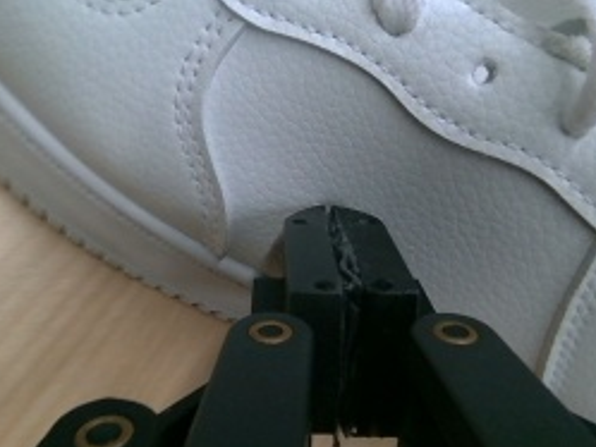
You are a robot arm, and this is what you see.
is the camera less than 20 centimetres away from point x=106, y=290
Yes
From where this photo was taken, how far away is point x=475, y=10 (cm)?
10.0 centimetres
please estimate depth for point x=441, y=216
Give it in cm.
10.8 centimetres
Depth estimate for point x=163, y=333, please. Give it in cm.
13.0 centimetres
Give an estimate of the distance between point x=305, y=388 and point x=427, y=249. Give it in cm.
5.8 centimetres
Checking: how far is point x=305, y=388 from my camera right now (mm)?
62 millimetres
